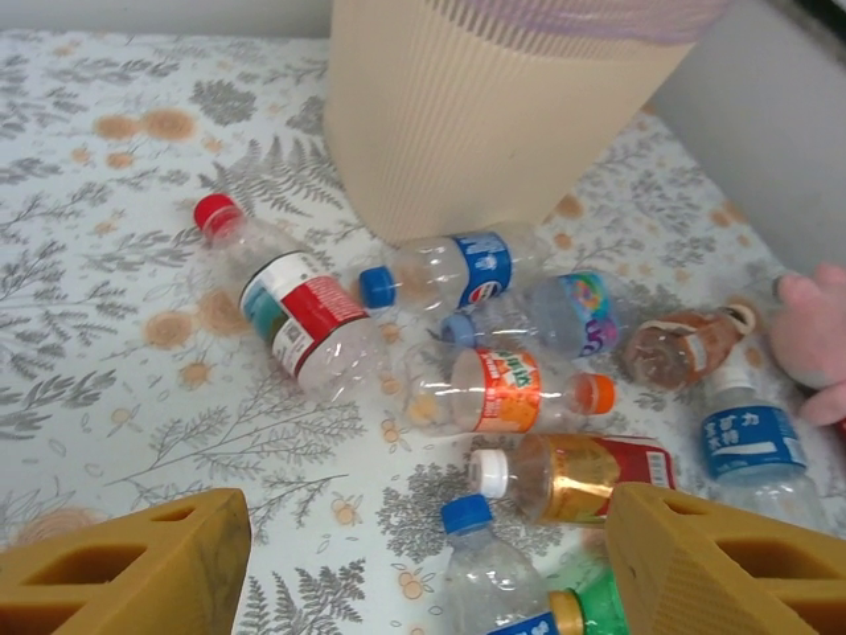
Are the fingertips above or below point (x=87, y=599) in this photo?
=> above
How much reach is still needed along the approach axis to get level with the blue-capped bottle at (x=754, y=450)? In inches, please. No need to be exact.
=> 9
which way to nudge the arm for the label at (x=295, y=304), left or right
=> left
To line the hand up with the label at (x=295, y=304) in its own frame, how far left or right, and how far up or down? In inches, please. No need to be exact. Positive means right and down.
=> [-3, 2]
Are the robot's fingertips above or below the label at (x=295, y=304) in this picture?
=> below
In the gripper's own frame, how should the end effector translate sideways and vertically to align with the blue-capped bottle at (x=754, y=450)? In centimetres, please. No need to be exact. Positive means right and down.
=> [24, 18]
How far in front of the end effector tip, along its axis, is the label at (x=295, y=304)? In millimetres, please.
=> 221
